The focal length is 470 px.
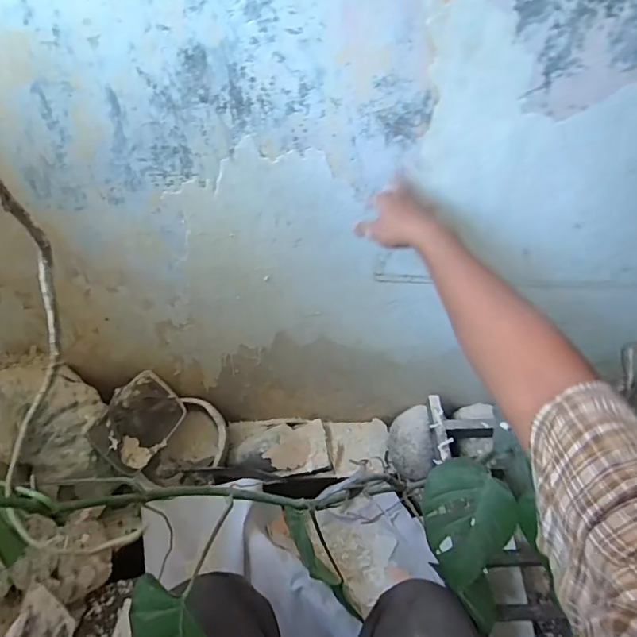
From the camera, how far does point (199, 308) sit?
2.897ft

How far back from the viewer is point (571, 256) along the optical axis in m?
0.847

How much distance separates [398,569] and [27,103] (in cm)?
104.6

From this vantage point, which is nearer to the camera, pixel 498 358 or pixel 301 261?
pixel 498 358

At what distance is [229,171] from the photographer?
690 mm

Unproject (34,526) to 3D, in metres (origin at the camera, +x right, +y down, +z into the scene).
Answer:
(-0.478, 0.350, 0.785)

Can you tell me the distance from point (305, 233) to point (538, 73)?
39.6cm

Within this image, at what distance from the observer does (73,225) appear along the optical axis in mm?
752

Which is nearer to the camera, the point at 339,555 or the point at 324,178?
the point at 324,178

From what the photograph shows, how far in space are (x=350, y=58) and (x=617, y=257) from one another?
2.034 ft

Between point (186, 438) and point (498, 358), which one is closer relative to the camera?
point (498, 358)

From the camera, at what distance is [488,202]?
0.747 meters

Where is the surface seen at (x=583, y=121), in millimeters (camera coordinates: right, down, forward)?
(380, -282, 669)

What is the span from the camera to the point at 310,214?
749 millimetres

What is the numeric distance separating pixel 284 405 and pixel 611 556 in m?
0.916

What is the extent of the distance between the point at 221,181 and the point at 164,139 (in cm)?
9.5

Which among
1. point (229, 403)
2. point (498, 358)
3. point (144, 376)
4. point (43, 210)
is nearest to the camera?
point (498, 358)

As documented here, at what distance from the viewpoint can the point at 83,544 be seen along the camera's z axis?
82.6cm

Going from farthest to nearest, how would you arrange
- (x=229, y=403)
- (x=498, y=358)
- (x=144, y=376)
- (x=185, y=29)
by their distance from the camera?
(x=229, y=403) → (x=144, y=376) → (x=185, y=29) → (x=498, y=358)

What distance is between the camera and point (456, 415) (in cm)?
111.5

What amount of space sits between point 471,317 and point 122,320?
685 millimetres

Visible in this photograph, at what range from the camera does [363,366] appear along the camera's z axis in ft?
3.386

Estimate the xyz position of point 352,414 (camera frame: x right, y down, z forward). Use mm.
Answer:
(83, 235, 1144)
